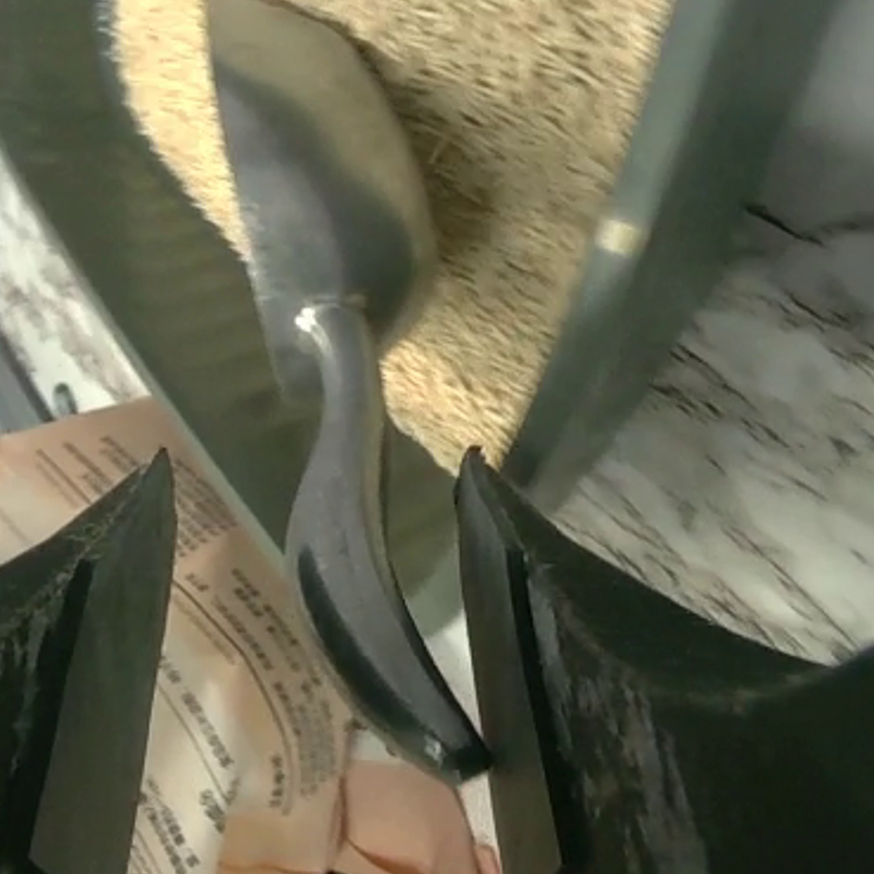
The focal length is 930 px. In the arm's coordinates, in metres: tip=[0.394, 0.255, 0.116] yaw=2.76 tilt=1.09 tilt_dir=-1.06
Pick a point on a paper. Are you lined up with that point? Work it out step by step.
Paper: pixel (266, 792)
Where the gripper would land if it went straight down: (333, 476)
Gap right in the picture ≈ -0.080 m
Gap up in the picture ≈ -0.132 m
Picture right, in the arm's axes = (cos(yaw), sin(yaw)) = (cos(2.76), sin(2.76)) = (-0.928, 0.372)
Picture up, in the arm's axes = (-sin(yaw), cos(yaw)) = (-0.372, -0.928)
Move = gap right × picture right + gap up × picture up = -0.080 × (-0.928, 0.372) + (-0.132) × (-0.372, -0.928) = (0.123, 0.093) m
New position = tip + move = (0.394, 0.255) + (0.123, 0.093) = (0.517, 0.348) m
Length of the move = √(0.123² + 0.093²) = 0.154 m
Lined up (within 0.02 m)? 0.154 ≥ 0.02, so no
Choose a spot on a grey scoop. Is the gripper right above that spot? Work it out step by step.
Grey scoop: pixel (313, 138)
Where the gripper would land if it went straight down: (333, 476)
Gap right in the picture ≈ -0.057 m
Gap up in the picture ≈ 0.050 m
Picture right, in the arm's axes = (cos(yaw), sin(yaw)) = (cos(2.76), sin(2.76)) = (-0.928, 0.372)
Picture up, in the arm's axes = (-sin(yaw), cos(yaw)) = (-0.372, -0.928)
Move = gap right × picture right + gap up × picture up = -0.057 × (-0.928, 0.372) + 0.050 × (-0.372, -0.928) = (0.034, -0.068) m
New position = tip + move = (0.394, 0.255) + (0.034, -0.068) = (0.428, 0.187) m
Length of the move = √(0.034² + (-0.068)²) = 0.076 m
Lined up (within 0.02 m)? 0.076 ≥ 0.02, so no
